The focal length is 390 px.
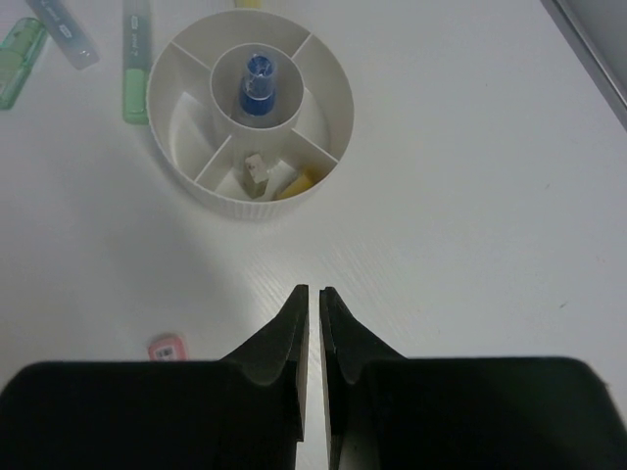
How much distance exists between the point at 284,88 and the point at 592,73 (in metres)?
0.422

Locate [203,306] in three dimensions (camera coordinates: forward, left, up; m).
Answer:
(0.334, 0.102, -0.058)

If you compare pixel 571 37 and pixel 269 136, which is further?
pixel 571 37

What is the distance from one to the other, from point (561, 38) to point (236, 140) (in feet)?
1.437

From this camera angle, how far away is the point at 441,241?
1.286ft

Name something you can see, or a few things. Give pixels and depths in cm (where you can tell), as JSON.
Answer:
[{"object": "dish", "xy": [245, 202]}, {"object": "beige block", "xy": [256, 168], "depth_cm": 29.1}]

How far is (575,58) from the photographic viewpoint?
0.462 m

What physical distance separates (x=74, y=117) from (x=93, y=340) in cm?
19.2

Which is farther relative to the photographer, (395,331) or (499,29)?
(499,29)

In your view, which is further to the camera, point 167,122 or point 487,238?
point 487,238

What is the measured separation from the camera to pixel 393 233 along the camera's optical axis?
382 millimetres

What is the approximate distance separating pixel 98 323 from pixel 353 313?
0.284 metres

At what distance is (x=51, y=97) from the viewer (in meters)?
0.330

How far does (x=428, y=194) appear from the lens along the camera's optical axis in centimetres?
39.6

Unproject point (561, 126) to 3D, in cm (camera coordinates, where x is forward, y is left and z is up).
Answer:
(44.4, -28.1, 13.2)

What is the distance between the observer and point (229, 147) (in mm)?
276

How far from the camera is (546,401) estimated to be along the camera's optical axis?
0.104 feet

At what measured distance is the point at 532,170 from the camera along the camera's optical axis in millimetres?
428
